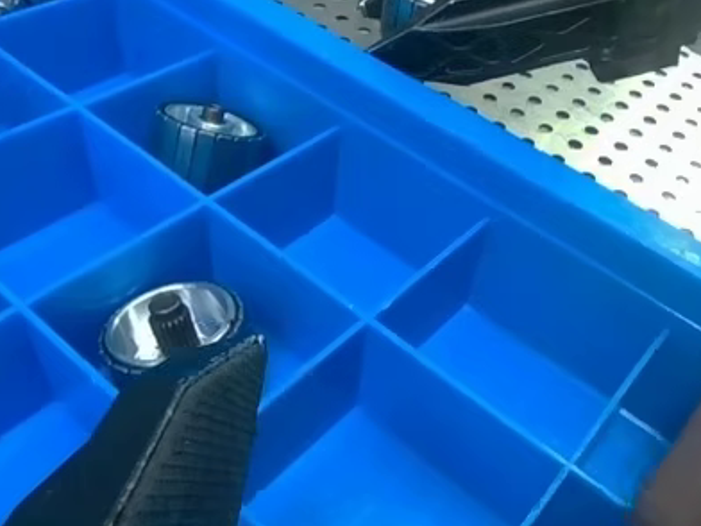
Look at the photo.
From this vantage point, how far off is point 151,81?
Roughly 23.2 cm.
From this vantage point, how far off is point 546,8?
Roughly 20.2 cm.
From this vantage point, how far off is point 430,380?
Roughly 16.3 cm.
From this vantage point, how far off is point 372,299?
Roughly 21.4 cm.
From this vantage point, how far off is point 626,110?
Roughly 33.1 cm.
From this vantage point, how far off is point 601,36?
Roughly 21.0 cm.
